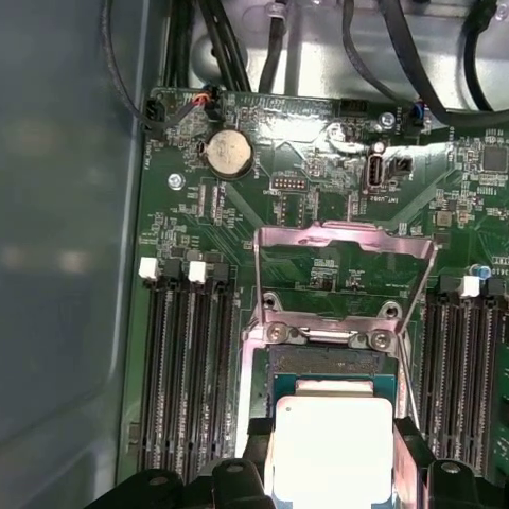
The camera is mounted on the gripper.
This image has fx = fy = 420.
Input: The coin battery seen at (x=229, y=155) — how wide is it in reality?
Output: approx. 2.1 centimetres
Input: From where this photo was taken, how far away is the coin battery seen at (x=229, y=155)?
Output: approx. 18.7 centimetres
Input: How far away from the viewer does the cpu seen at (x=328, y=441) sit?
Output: approx. 14.9 centimetres
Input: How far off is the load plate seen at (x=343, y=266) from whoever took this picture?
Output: approx. 19.2 centimetres
